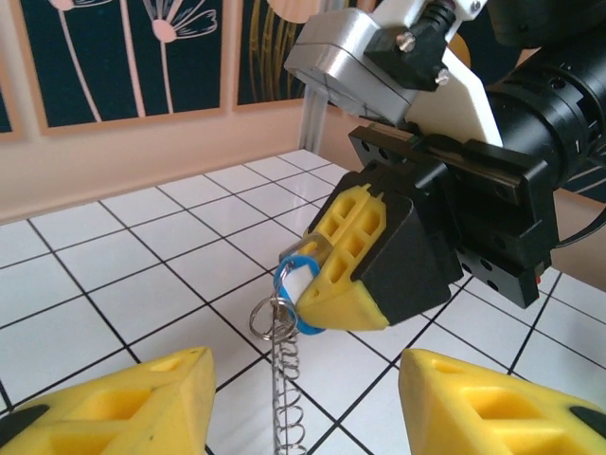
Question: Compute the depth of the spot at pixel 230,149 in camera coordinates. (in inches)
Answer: Depth: 32.2 inches.

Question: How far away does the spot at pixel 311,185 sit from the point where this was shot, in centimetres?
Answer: About 76.7 centimetres.

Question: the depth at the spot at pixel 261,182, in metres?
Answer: The spot at pixel 261,182 sits about 0.744 metres away.

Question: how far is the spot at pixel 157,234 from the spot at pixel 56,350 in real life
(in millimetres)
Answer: Approximately 217 millimetres.

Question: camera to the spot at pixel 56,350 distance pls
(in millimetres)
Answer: 367 millimetres, roughly.

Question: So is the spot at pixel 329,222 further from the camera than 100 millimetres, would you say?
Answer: Yes.

